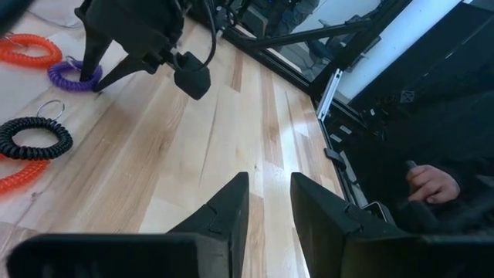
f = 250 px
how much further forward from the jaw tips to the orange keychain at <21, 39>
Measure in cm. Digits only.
18.0
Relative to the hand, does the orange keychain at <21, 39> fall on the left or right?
left
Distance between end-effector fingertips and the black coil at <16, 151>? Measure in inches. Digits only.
7.4
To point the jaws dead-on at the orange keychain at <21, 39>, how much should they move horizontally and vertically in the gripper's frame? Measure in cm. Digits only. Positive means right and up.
(-24.6, 6.7)
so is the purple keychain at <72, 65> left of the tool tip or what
yes
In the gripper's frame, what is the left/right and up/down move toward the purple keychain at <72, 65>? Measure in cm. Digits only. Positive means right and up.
(-20.8, 4.1)
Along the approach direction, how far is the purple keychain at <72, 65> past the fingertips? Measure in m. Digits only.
0.193
